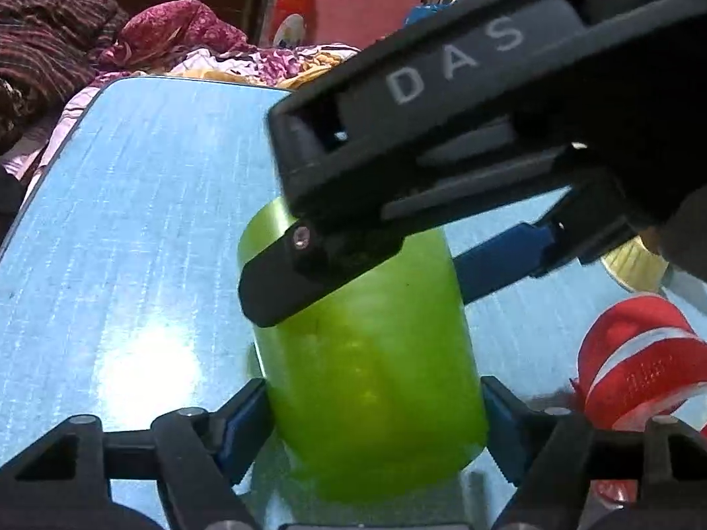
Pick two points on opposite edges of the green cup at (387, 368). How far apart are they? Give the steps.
Real size ≈ 5.5 cm
Endpoints: (270, 400), (470, 347)
Size in the image = √((470 − 270)² + (400 − 347)²) = 207 px
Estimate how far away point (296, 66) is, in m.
1.090
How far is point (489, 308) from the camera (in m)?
0.235
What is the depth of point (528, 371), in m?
0.212
